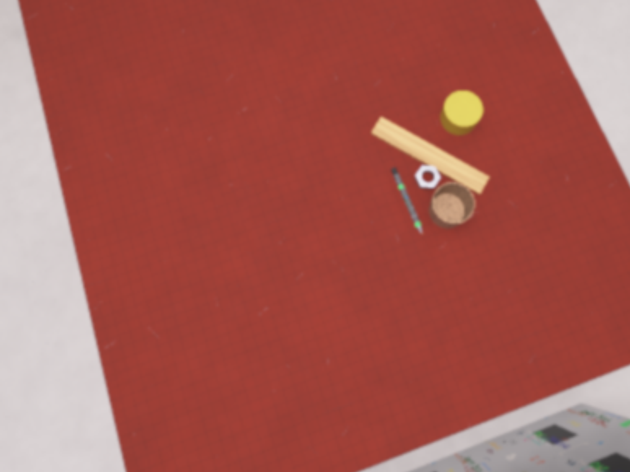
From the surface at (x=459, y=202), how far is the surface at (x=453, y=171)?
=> 48 mm
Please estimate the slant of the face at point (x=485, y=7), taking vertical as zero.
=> 90°
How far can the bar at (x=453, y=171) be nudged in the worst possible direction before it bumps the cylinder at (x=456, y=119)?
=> 36 mm
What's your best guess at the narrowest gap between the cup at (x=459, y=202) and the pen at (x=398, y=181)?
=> 18 mm
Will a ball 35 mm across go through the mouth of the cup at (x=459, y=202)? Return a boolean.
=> True
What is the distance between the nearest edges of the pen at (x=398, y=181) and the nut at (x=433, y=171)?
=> 20 mm
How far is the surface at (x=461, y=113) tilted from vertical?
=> 90°
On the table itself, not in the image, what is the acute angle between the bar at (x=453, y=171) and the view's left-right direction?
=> 32°
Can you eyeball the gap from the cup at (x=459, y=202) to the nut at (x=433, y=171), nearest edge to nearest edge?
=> 11 mm
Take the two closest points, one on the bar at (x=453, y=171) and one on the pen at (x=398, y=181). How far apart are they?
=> 29 mm
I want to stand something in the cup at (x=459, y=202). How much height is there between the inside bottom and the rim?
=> 52 mm
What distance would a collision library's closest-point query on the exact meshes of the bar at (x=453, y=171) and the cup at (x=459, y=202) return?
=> 20 mm
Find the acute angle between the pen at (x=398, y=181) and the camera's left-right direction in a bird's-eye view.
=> 69°
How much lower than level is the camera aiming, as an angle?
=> 80°
